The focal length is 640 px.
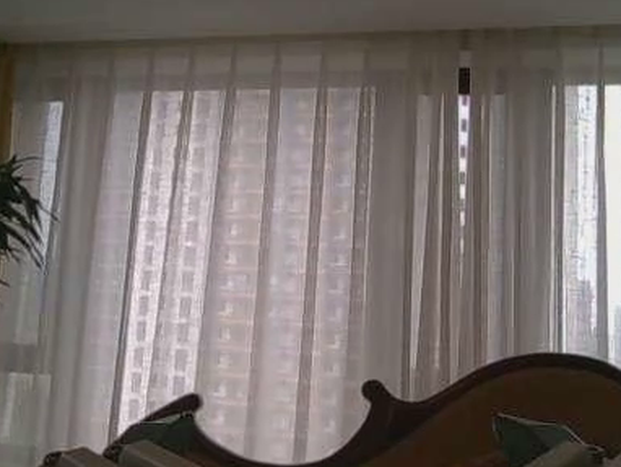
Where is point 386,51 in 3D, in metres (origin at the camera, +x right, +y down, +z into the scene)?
(0.305, -0.730, 2.612)

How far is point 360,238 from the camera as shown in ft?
8.092

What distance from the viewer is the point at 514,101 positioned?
250.1cm

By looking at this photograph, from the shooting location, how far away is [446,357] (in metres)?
2.326

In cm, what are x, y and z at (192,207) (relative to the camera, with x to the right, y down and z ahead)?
(-47.9, -10.4, 261.4)

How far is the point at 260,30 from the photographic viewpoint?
2484 mm

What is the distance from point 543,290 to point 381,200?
0.693 m

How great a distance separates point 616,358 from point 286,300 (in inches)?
47.69

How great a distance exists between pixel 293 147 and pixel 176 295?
2.486ft

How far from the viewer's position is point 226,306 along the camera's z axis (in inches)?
98.36

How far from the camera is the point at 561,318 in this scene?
2.288 metres

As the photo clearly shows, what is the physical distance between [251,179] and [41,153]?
968 mm

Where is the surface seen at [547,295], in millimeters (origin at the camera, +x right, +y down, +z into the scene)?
(870, 228, 2317)

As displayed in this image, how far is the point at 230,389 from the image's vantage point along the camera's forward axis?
2.426 m

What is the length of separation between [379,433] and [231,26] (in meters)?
1.611

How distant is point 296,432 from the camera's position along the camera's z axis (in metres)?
2.348

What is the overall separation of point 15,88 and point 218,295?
4.396ft

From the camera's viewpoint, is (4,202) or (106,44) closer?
(4,202)

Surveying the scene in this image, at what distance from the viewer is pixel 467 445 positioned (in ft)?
5.355
